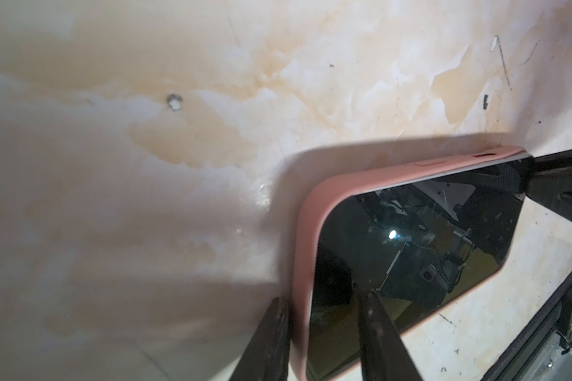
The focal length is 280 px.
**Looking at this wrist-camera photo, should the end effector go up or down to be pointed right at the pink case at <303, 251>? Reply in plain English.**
Should be up.

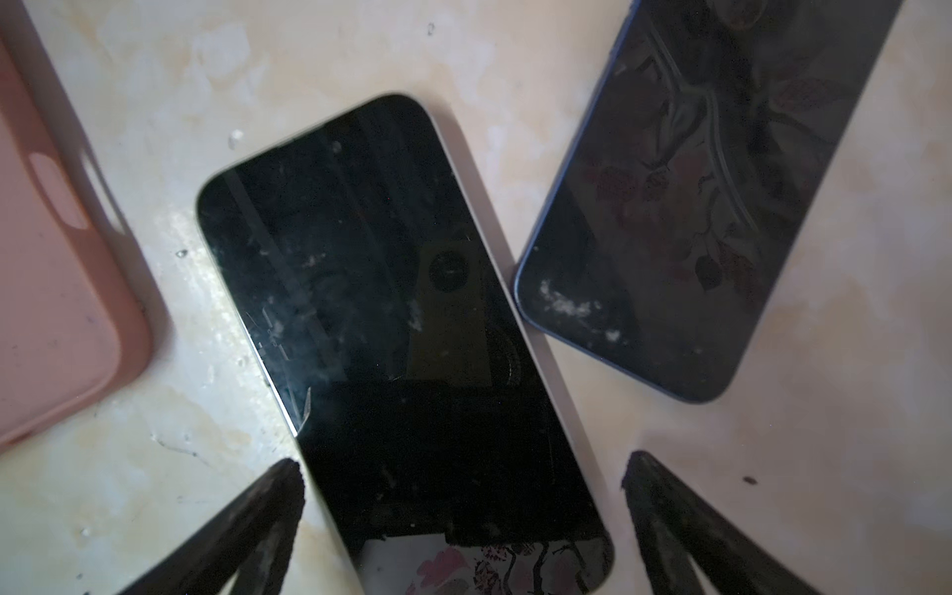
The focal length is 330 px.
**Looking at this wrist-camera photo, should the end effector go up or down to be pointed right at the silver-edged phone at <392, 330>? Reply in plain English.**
Should be up.

